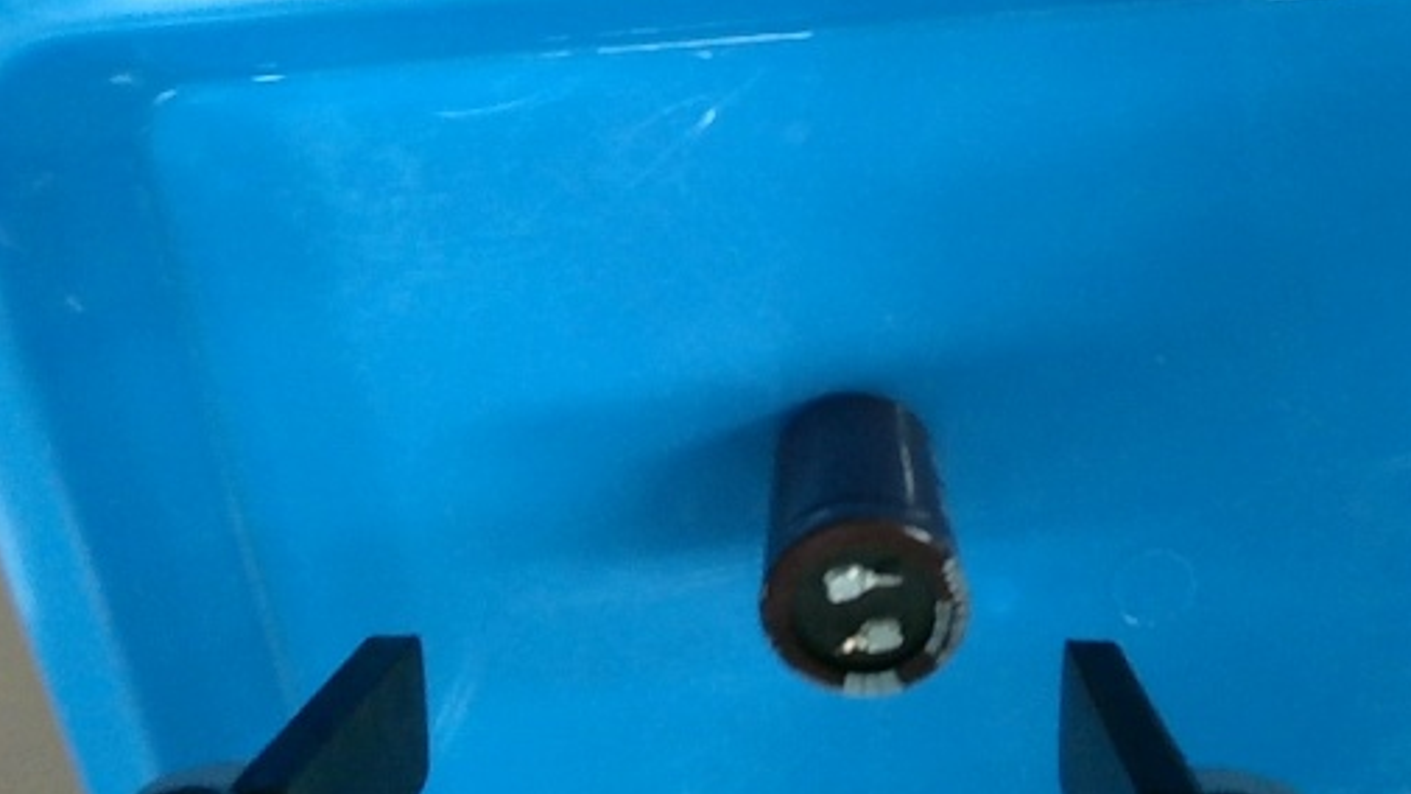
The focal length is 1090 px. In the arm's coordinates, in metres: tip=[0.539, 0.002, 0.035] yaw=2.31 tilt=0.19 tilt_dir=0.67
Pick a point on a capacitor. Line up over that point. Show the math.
Capacitor: pixel (867, 599)
Spot straight below the gripper: (758, 558)
Error right in the picture ≈ 0.019 m
Error up in the picture ≈ 0.021 m (measured in the arm's xy plane; from this camera angle, the point appears below the landing spot)
Picture right, in the arm's axes = (cos(yaw), sin(yaw)) = (cos(2.31), sin(2.31)) = (-0.674, 0.739)
Picture up, in the arm's axes = (-sin(yaw), cos(yaw)) = (-0.739, -0.674)
Move = error right × picture right + error up × picture up = 0.019 × (-0.674, 0.739) + 0.021 × (-0.739, -0.674) = (-0.028, 0.000) m
New position = tip + move = (0.539, 0.002) + (-0.028, 0.000) = (0.511, 0.002) m
Distance to move = √((-0.028)² + 0.000²) = 0.028 m
Lined up already (within 0.02 m)? 0.028 ≥ 0.02, so no
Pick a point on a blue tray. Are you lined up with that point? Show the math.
Blue tray: pixel (389, 266)
Spot straight below the gripper: (758, 558)
Error right in the picture ≈ -0.062 m
Error up in the picture ≈ 0.059 m
Picture right, in the arm's axes = (cos(yaw), sin(yaw)) = (cos(2.31), sin(2.31)) = (-0.674, 0.739)
Picture up, in the arm's axes = (-sin(yaw), cos(yaw)) = (-0.739, -0.674)
Move = error right × picture right + error up × picture up = -0.062 × (-0.674, 0.739) + 0.059 × (-0.739, -0.674) = (-0.002, -0.086) m
New position = tip + move = (0.539, 0.002) + (-0.002, -0.086) = (0.537, -0.084) m
Distance to move = √((-0.002)² + (-0.086)²) = 0.086 m
Lined up (within 0.02 m)? 0.086 ≥ 0.02, so no
